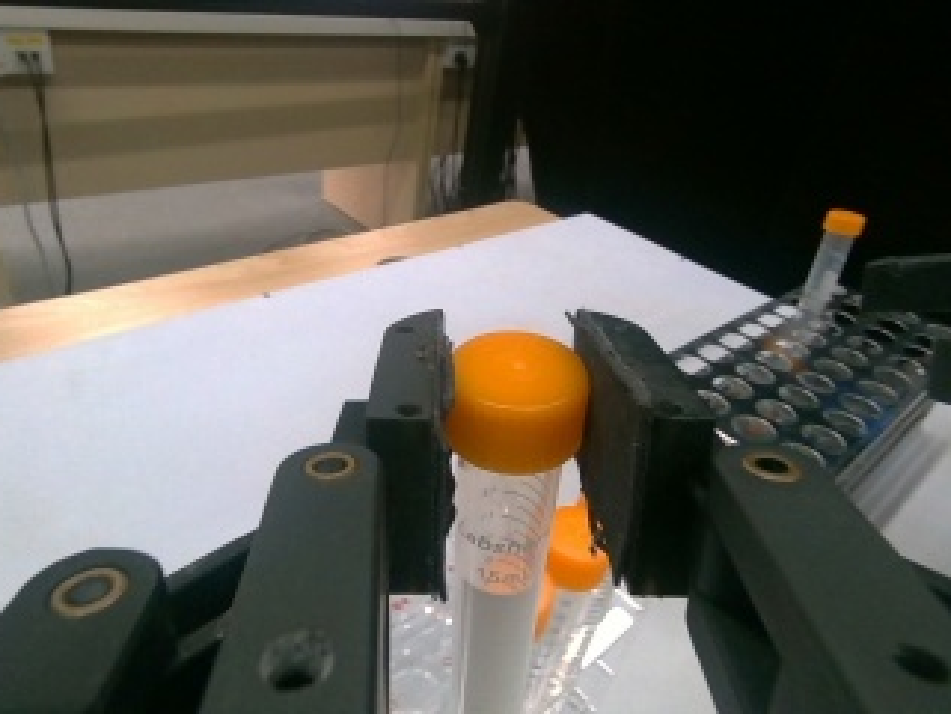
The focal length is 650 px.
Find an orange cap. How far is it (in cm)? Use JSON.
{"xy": [518, 409], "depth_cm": 8.6}
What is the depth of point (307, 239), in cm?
220.6
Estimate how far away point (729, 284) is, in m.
0.617
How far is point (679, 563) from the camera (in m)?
0.071
